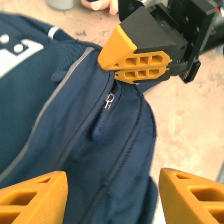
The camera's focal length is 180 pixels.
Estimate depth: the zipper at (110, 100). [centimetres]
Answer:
17.7 centimetres
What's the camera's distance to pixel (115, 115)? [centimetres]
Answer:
18.9 centimetres
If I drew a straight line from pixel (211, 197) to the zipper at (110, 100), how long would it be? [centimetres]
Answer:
12.1 centimetres
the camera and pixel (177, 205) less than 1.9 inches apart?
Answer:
nope
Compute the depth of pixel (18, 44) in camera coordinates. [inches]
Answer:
11.4 inches
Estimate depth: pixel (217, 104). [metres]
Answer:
0.449 metres
